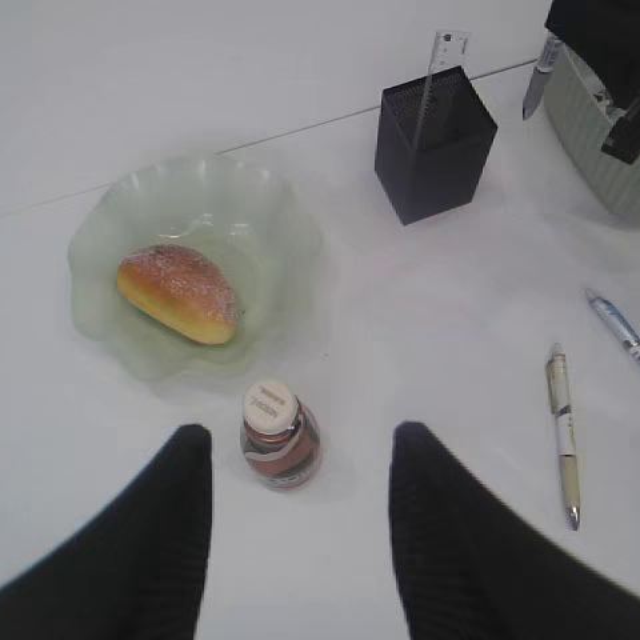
Which is closer to your fingertips, the white cap or the oval golden-brown bread?
a) the white cap
b) the oval golden-brown bread
Answer:
a
